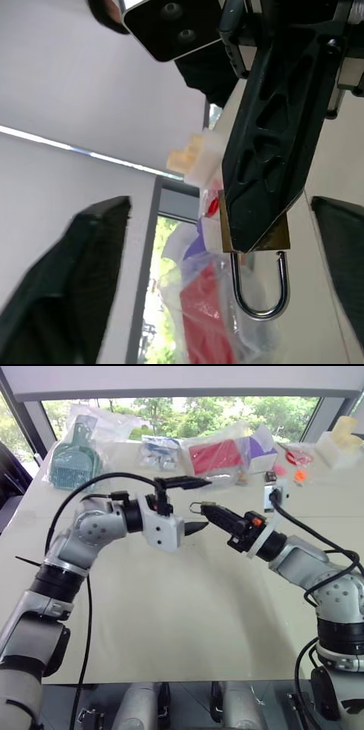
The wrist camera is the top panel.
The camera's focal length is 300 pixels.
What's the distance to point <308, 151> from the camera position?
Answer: About 9 cm
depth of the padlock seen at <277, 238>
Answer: About 10 cm
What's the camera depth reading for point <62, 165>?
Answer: About 103 cm
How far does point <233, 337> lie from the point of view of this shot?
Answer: About 33 cm
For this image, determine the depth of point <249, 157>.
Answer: About 10 cm
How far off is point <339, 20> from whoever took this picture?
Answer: About 9 cm
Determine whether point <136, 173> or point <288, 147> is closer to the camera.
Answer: Point <288, 147>
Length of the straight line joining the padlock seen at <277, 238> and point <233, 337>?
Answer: About 28 cm
